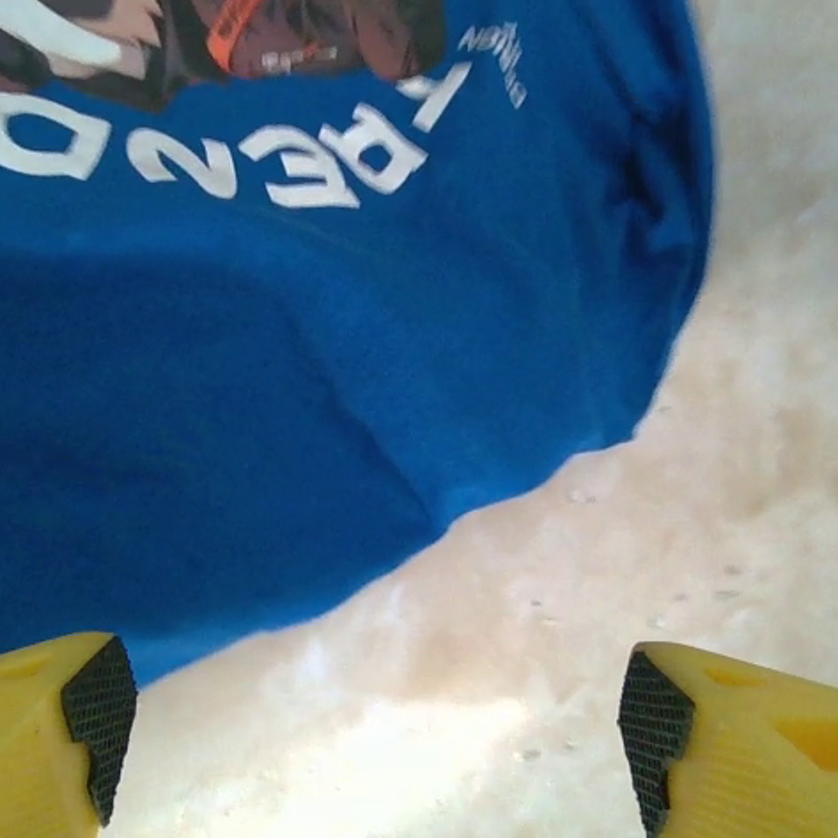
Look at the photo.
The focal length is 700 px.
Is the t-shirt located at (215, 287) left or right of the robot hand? Pretty sure it's left.
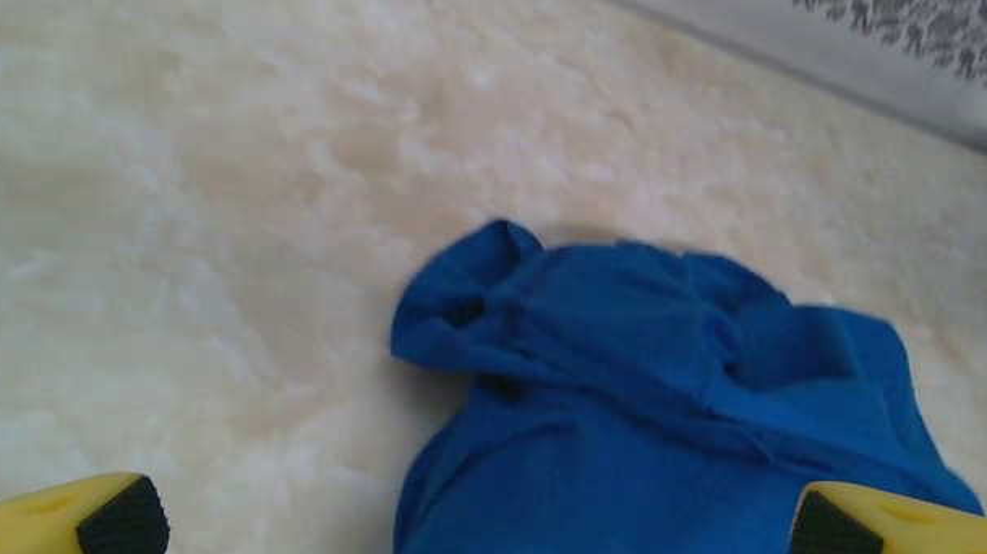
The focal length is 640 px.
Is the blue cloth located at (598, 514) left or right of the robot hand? Pretty sure it's right.
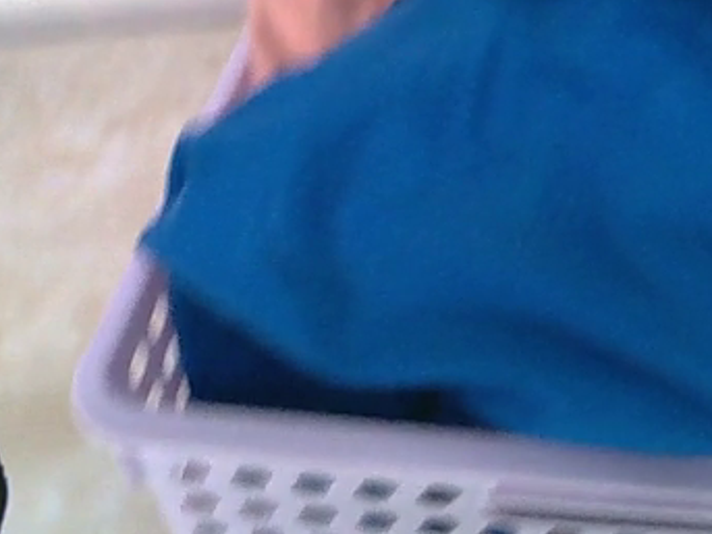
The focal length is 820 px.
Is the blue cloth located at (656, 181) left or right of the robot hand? Pretty sure it's right.
